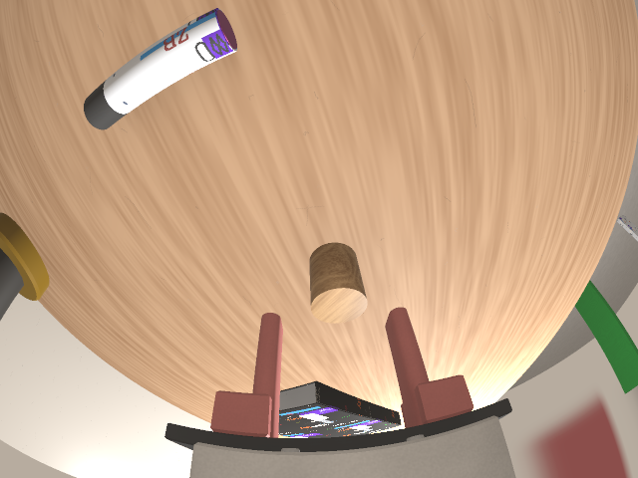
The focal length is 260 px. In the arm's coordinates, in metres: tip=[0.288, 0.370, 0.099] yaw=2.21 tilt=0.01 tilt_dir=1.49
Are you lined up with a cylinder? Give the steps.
Cylinder: pixel (336, 284)
Spot straight below the gripper: (334, 312)
Gap right in the picture ≈ 0.000 m
Gap up in the picture ≈ 0.016 m
Picture right, in the arm's axes = (cos(yaw), sin(yaw)) = (cos(2.21), sin(2.21)) = (-0.597, 0.803)
Picture up, in the arm's axes = (-sin(yaw), cos(yaw)) = (-0.803, -0.597)
Move = gap right × picture right + gap up × picture up = 0.000 × (-0.597, 0.803) + 0.016 × (-0.803, -0.597) = (-0.013, -0.010) m
Goal = tip + move = (0.288, 0.370) + (-0.013, -0.010) = (0.275, 0.360) m
Distance to move = √((-0.013)² + (-0.010)²) = 0.016 m
Lined up (within 0.02 m)? 0.016 < 0.02, so yes
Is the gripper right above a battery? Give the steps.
Battery: pixel (160, 67)
Spot straight below the gripper: (334, 312)
Gap right in the picture ≈ -0.058 m
Gap up in the picture ≈ 0.104 m
Picture right, in the arm's axes = (cos(yaw), sin(yaw)) = (cos(2.21), sin(2.21)) = (-0.597, 0.803)
Picture up, in the arm's axes = (-sin(yaw), cos(yaw)) = (-0.803, -0.597)
Move = gap right × picture right + gap up × picture up = -0.058 × (-0.597, 0.803) + 0.104 × (-0.803, -0.597) = (-0.049, -0.109) m
Goal = tip + move = (0.288, 0.370) + (-0.049, -0.109) = (0.239, 0.261) m
Distance to move = √((-0.049)² + (-0.109)²) = 0.120 m
Lined up (within 0.02 m)? 0.120 ≥ 0.02, so no
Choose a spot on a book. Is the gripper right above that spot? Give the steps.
Book: pixel (330, 413)
Spot straight below the gripper: (334, 312)
Gap right in the picture ≈ 0.005 m
Gap up in the picture ≈ -0.203 m
Picture right, in the arm's axes = (cos(yaw), sin(yaw)) = (cos(2.21), sin(2.21)) = (-0.597, 0.803)
Picture up, in the arm's axes = (-sin(yaw), cos(yaw)) = (-0.803, -0.597)
Move = gap right × picture right + gap up × picture up = 0.005 × (-0.597, 0.803) + (-0.203) × (-0.803, -0.597) = (0.160, 0.125) m
Goal = tip + move = (0.288, 0.370) + (0.160, 0.125) = (0.448, 0.495) m
Distance to move = √(0.160² + 0.125²) = 0.203 m
Lined up (within 0.02 m)? 0.203 ≥ 0.02, so no
